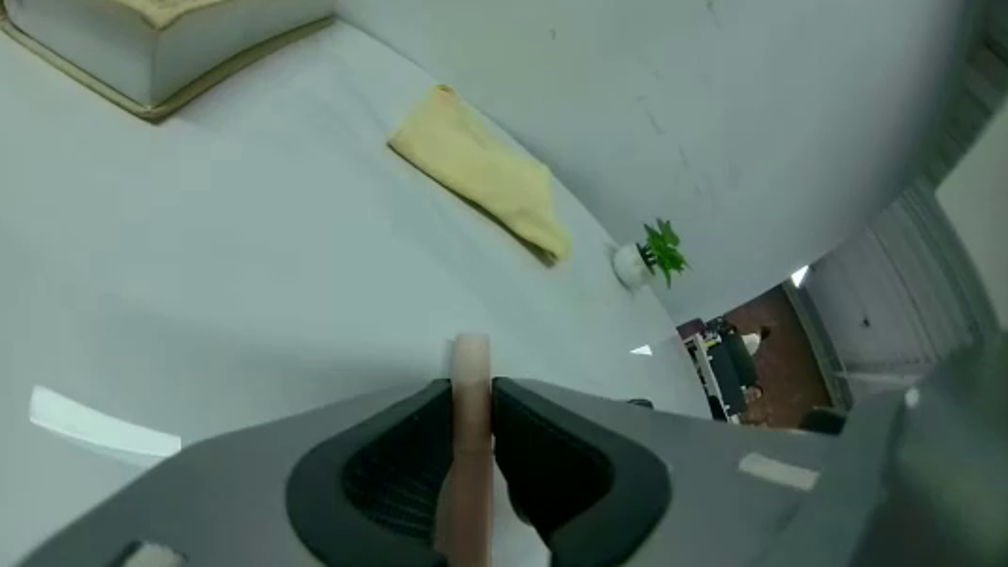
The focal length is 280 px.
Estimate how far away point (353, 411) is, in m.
0.079
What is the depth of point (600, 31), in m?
0.265
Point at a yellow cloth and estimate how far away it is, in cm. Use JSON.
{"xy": [438, 134], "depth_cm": 22.0}
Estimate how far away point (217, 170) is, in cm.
9.3
